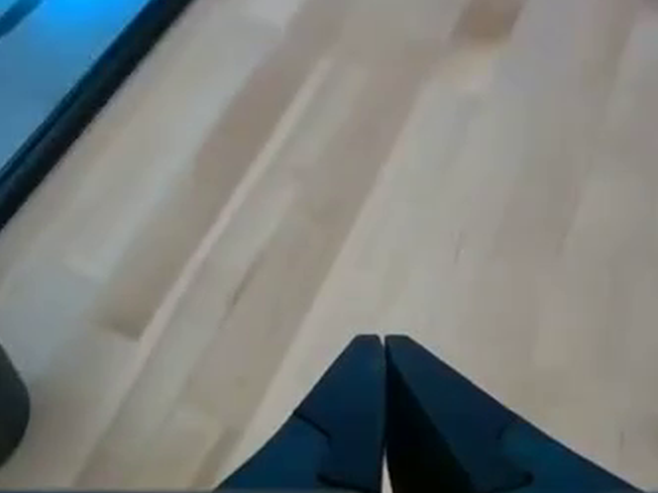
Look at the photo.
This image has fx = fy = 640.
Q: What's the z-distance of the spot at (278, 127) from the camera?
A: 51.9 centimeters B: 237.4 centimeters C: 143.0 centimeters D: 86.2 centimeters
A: A
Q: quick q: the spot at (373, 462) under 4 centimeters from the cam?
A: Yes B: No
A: B
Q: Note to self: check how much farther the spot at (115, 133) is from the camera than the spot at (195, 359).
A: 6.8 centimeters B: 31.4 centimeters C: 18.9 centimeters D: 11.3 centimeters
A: D
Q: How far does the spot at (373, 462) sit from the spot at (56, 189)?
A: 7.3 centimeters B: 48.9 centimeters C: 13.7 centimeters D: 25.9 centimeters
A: B
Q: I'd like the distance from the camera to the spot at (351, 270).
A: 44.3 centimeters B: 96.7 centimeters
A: A
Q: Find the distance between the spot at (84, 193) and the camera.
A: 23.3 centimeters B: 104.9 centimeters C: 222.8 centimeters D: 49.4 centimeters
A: D
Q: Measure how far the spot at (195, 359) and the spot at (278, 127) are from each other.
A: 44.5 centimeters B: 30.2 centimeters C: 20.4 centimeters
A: C
